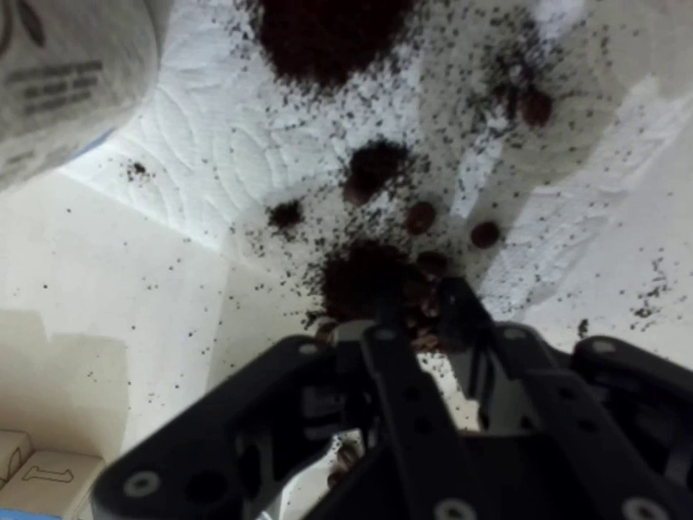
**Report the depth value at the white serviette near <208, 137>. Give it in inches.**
6.3 in

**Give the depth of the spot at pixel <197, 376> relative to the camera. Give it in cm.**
19.3 cm

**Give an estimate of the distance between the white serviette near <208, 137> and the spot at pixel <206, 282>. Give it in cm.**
4.9 cm

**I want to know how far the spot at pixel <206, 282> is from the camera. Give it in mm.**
180 mm

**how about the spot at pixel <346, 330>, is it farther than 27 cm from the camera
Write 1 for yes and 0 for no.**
0

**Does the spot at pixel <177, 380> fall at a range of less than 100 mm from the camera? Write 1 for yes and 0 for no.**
0

